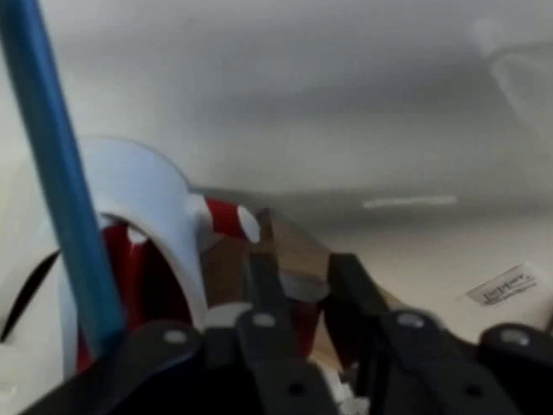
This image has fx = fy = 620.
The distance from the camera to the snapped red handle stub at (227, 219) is 243 millimeters.
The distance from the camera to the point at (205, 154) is 241 millimeters.
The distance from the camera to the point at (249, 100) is 225 millimeters.
